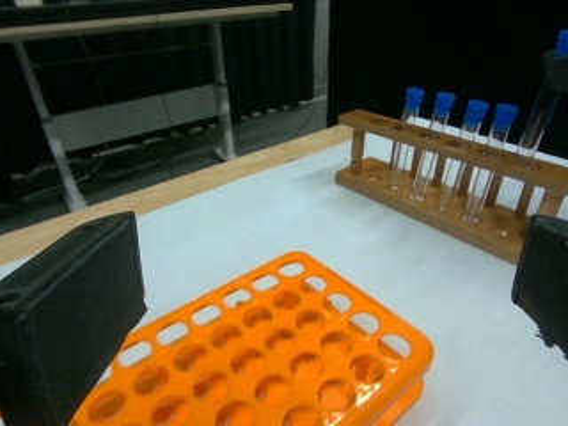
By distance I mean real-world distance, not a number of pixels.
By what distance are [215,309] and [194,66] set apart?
2.098 meters

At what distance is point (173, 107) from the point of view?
1.792m

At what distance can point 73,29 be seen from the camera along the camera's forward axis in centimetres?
106.6

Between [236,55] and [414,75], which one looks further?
[236,55]

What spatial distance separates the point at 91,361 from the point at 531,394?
26.5 cm

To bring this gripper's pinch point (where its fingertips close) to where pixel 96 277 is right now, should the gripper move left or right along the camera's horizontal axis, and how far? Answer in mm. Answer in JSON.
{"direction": "left", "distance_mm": 46}

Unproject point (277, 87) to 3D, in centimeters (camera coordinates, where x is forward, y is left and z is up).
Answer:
(257.2, 4.1, 83.4)

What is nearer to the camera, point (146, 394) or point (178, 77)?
point (146, 394)

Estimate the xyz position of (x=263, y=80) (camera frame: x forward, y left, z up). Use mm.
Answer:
(2483, 131, 850)

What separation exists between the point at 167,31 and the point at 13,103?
0.784 meters

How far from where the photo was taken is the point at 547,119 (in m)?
0.295

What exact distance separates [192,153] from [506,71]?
61.61 inches

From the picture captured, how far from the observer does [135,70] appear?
191.6 cm

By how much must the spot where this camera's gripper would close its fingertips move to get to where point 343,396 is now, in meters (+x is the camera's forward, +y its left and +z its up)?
(0.078, -0.018, -0.084)

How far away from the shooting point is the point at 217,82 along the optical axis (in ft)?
5.919

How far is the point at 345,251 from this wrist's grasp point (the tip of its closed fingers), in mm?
256

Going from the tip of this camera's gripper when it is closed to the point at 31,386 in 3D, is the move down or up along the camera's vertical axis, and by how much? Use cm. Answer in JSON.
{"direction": "down", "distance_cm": 1.8}

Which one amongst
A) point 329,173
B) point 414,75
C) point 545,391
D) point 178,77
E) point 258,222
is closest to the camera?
point 545,391

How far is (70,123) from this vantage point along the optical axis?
1554 mm

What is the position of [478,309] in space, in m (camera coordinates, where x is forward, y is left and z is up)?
(0.295, -0.151, -0.075)

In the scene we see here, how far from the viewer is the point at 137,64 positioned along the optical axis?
1912mm

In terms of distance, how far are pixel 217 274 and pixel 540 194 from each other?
375 millimetres

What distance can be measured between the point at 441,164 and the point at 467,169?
0.106 ft

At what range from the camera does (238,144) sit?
2.205 meters

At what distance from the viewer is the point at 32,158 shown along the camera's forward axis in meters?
1.845

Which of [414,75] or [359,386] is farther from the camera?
[414,75]

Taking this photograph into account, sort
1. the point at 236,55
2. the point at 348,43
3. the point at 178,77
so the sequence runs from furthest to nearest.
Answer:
the point at 236,55
the point at 178,77
the point at 348,43
